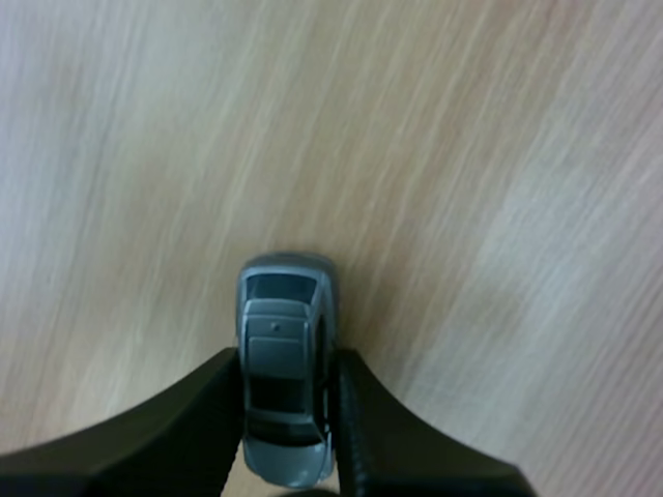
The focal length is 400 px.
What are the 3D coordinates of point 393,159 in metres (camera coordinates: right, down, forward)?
(0.017, -0.027, 0.117)

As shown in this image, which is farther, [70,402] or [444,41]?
[70,402]

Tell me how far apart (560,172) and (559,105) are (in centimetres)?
1.8

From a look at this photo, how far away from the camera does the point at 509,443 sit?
138 mm

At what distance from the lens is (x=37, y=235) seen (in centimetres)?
14.0

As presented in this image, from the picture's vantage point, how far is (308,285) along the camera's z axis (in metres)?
0.103

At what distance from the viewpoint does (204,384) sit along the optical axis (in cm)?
9.0

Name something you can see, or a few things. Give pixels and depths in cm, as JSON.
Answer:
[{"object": "table", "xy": [466, 155], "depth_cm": 11.4}, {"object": "car", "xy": [280, 362], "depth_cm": 10.3}]

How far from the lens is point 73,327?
0.150 metres

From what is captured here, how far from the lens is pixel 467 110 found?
0.362 feet

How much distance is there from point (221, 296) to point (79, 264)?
5.3 centimetres

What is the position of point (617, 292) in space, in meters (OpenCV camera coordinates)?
(0.084, 0.012, 0.118)

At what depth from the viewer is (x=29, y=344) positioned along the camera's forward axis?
15.5cm

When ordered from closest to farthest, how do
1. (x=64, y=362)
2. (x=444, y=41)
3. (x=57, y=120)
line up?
1. (x=444, y=41)
2. (x=57, y=120)
3. (x=64, y=362)

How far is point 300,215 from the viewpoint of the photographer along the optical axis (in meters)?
0.125

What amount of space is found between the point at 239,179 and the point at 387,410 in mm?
81

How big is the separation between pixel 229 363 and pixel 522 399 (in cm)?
9.6

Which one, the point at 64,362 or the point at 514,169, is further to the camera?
the point at 64,362
